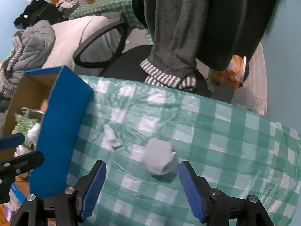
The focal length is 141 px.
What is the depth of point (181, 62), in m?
0.488
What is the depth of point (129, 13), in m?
1.095
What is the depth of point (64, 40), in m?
0.858
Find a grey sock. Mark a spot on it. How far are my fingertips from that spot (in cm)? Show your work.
Where the fingertips would meet: at (142, 167), depth ≈ 12.9 cm
Grey sock: at (159, 159), depth ≈ 21.7 cm
Ahead = object depth − fingertip depth = 21.7 − 12.9 = 8.8 cm
Right of the fingertips ≈ 2.7 cm
Down from the fingertips ≈ 1.3 cm
Distance = √(ahead² + right² + down²) = √(8.8² + 2.7² + 1.3²) = 9.3 cm
